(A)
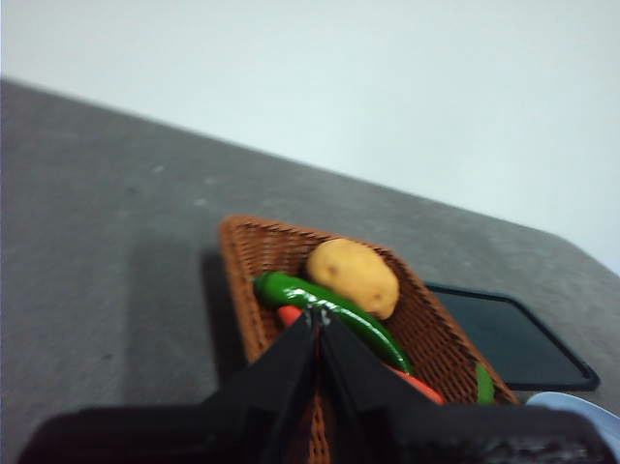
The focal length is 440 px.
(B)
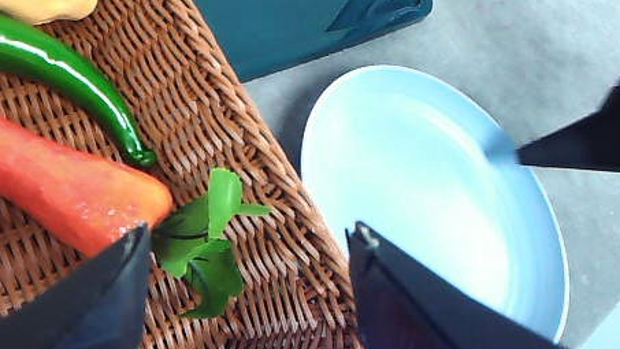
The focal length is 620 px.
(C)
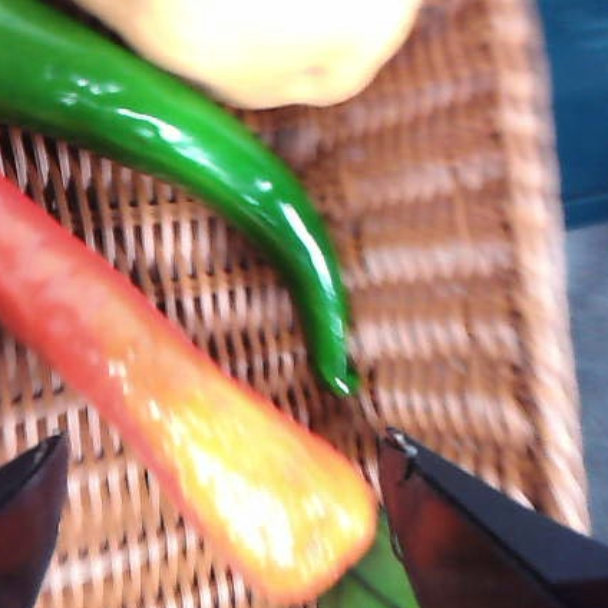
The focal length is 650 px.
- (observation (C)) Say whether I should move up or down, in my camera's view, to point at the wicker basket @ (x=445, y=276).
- To point right at the wicker basket @ (x=445, y=276), the image-frame shift for the gripper is up.
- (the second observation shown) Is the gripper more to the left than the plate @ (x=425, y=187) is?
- yes
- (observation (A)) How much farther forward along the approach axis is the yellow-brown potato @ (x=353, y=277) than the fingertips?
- Projected onto the approach axis, the distance from the fingertips to the yellow-brown potato @ (x=353, y=277) comes to 22.1 cm.
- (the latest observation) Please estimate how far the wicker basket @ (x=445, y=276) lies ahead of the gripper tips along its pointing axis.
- The approach depth from the fingertips to the wicker basket @ (x=445, y=276) is about 5.3 cm.
